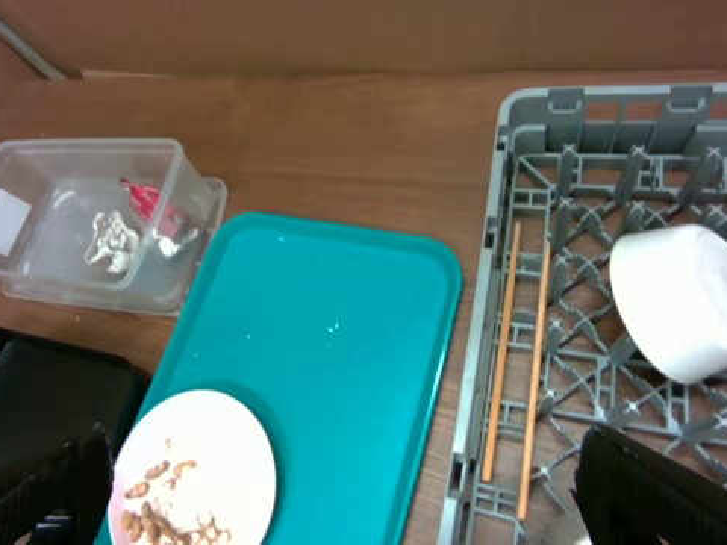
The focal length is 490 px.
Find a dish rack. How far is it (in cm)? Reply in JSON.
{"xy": [688, 146], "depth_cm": 44.5}
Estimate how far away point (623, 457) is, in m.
0.080
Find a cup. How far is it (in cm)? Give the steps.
Location: (685, 288)
Endpoints: (654, 230), (721, 369)
Size in pixels = √((721 - 654)² + (369 - 230)²) = 154 px
Actual size ≈ 10.3 cm
Depth = focal length · actual size / size in pixels = 490 · 10.3 / 154 = 32.8 cm
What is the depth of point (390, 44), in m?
0.604
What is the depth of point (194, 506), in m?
0.474
